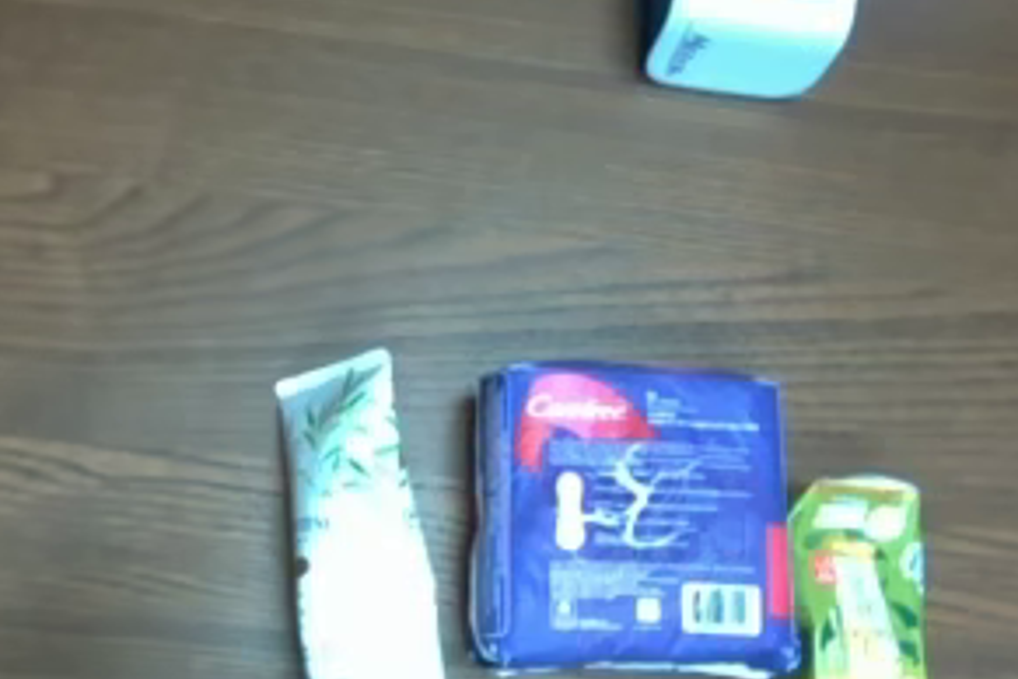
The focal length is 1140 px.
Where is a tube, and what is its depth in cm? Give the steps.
Position in the image: (358, 537)
Opposite edges: (303, 635), (435, 621)
Apparent size = √((435 - 303)² + (635 - 621)²) = 133 px
True size ≈ 5.3 cm
Distance from the camera = focal length × true size / apparent size = 1140 × 5.3 / 133 = 45.4 cm
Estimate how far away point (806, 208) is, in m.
0.575
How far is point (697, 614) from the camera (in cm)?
45.4
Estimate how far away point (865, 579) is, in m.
0.489
